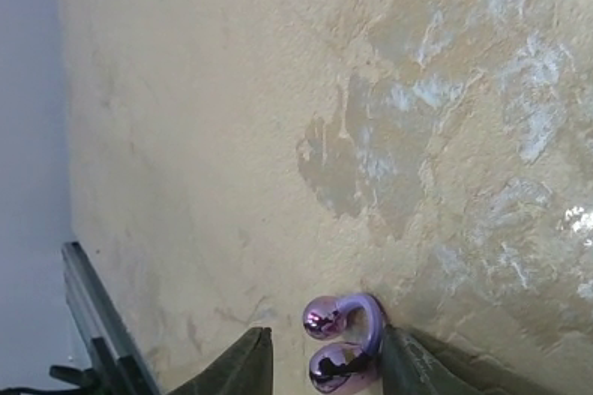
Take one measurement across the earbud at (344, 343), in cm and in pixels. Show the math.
Physical size: about 2.6 cm
Edges: (341, 298), (349, 393)
Size in pixels = sqrt((349 - 341)^2 + (393 - 298)^2) = 95 px
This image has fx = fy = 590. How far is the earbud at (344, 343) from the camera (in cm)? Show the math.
Depth = focal length * physical size / size in pixels = 590 * 2.6 / 95 = 16.1 cm
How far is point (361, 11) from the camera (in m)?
0.15
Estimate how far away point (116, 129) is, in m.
0.40
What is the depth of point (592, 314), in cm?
10.1
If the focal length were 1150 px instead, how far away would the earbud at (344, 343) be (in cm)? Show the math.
Depth = focal length * physical size / size in pixels = 1150 * 2.6 / 95 = 31.5 cm
